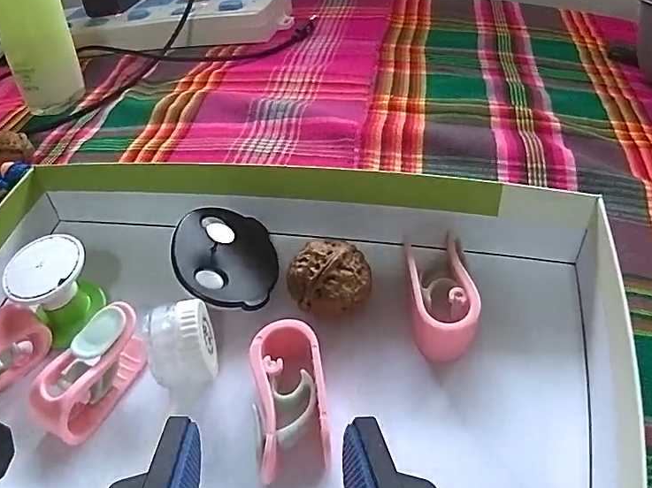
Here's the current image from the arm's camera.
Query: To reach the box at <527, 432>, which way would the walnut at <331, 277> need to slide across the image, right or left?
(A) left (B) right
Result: (B) right
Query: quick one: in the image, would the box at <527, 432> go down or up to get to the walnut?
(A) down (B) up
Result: (B) up
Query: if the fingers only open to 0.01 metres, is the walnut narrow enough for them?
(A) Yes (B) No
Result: (B) No
